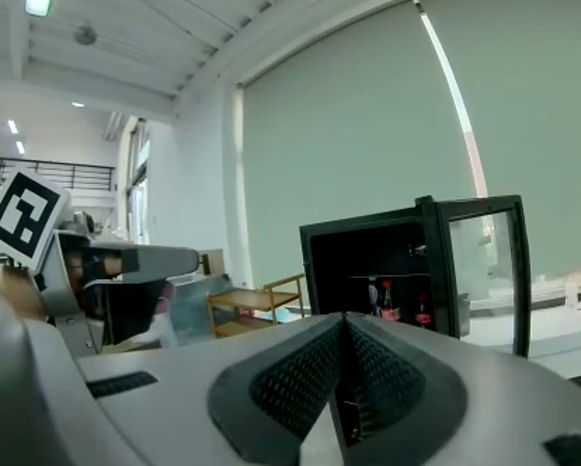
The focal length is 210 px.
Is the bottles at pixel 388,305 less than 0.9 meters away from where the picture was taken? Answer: yes
